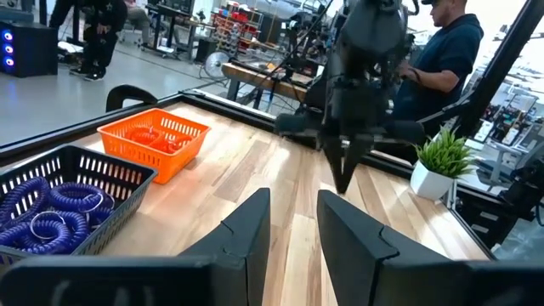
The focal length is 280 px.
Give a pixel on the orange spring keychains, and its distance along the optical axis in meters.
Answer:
(155, 138), 0.470 meters

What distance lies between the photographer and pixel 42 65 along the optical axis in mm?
2671

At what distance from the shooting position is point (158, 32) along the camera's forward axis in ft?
12.495

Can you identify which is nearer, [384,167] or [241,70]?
[384,167]

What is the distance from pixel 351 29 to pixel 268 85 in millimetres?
1218

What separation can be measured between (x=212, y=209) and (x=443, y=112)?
23.87 inches

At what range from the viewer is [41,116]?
200.8 cm

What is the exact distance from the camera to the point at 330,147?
36.0cm

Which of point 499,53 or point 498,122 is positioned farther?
point 498,122

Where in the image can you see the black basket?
(123, 200)

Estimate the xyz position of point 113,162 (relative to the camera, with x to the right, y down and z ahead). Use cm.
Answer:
(-19.1, 0.8, 32.5)

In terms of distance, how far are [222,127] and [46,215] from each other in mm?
466

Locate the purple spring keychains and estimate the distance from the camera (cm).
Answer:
(42, 211), 26.9 cm

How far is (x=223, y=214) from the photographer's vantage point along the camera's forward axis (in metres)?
0.374

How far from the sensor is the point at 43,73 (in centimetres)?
270.0

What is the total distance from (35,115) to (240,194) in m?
2.336

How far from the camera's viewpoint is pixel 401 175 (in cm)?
74.0

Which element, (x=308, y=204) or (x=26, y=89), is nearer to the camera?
(x=308, y=204)

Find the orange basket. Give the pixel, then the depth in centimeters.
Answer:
(184, 157), 42.7 centimeters

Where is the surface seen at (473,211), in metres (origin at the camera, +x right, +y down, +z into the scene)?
(0.520, 0.144, 0.709)

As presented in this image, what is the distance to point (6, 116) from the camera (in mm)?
1875
